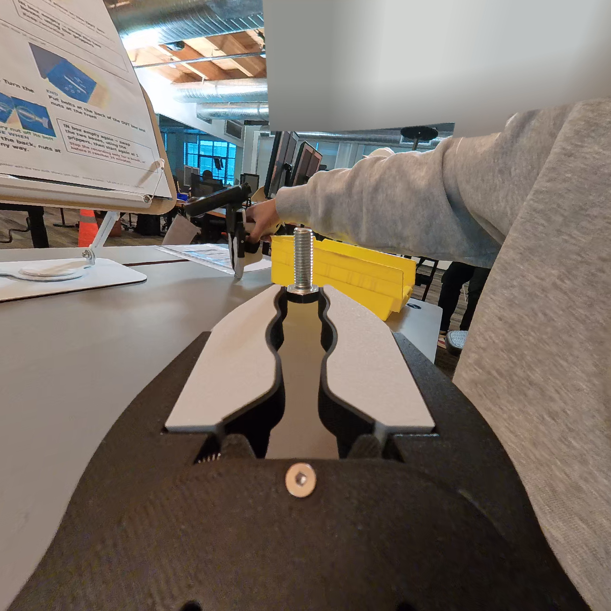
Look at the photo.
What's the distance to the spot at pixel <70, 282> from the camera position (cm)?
39.1cm
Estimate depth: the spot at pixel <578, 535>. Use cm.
14.0cm
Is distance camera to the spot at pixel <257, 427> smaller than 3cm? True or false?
False
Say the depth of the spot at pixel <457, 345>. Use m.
0.370m
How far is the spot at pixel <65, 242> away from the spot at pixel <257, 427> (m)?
4.321m
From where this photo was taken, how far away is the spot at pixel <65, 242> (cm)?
314.1cm
